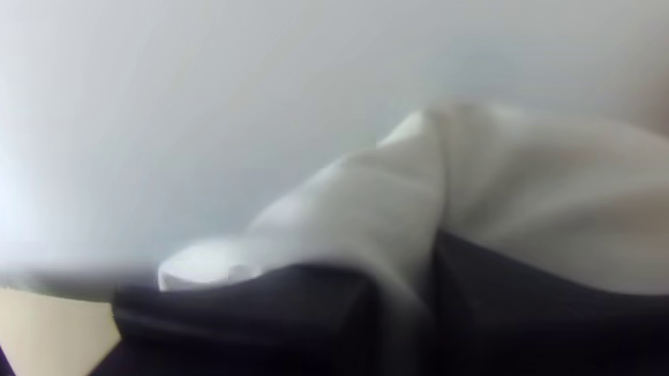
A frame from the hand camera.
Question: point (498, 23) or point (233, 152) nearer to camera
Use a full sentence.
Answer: Of point (233, 152) and point (498, 23), the one nearer the lens is point (498, 23).

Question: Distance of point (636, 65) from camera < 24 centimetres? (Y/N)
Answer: N.

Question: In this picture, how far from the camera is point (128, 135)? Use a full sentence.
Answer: The estimated depth of point (128, 135) from the camera is 44.8 centimetres.

